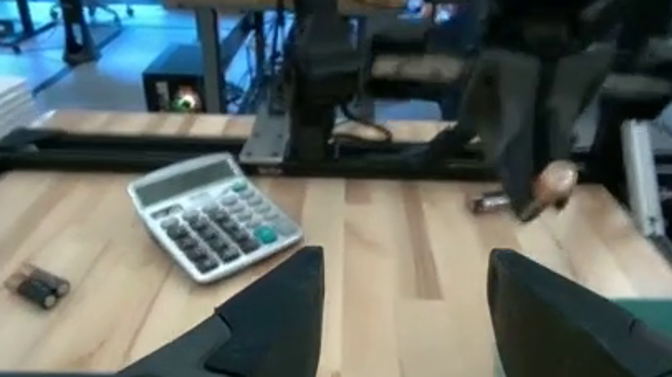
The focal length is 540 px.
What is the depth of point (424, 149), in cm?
66.5
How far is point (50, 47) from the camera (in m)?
4.065
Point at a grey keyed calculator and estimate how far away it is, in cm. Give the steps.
Location: (219, 225)
Endpoints: (157, 240), (258, 190)
Apparent span = √((258 - 157)² + (240 - 190)²) = 113 px
Real span ≈ 11.8 cm
Depth = focal length · real span / apparent span = 540 · 11.8 / 113 = 56.4 cm
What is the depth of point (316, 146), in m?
0.646
